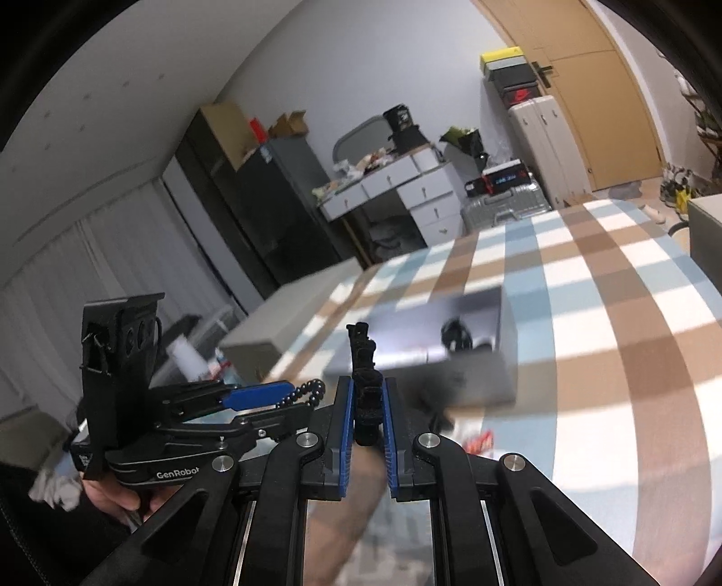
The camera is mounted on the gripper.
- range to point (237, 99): 2.003m
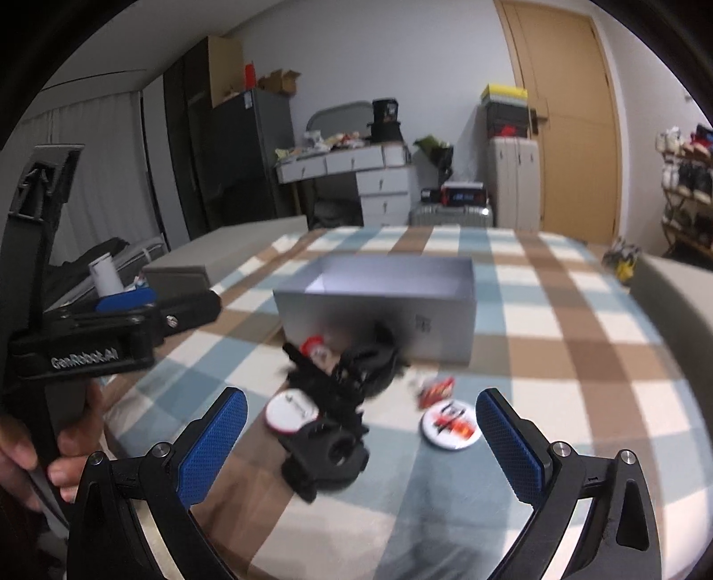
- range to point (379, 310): 0.222m
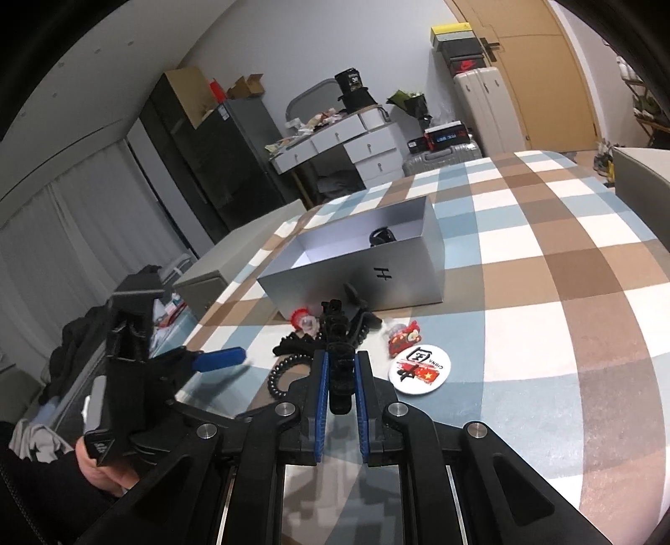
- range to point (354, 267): 0.214m
